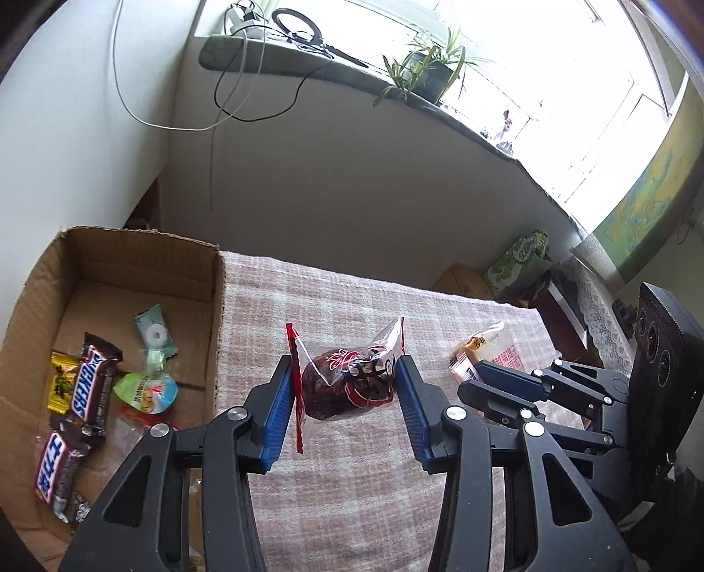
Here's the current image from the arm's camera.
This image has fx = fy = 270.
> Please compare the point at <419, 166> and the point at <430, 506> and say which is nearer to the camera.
The point at <430, 506>
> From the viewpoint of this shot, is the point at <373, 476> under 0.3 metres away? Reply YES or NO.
YES
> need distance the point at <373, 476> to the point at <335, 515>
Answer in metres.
Approx. 0.047 metres
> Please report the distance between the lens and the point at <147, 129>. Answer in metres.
Approx. 0.320 metres
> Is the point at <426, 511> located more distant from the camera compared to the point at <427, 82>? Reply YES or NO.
NO
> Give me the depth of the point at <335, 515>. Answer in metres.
Approx. 0.154 metres
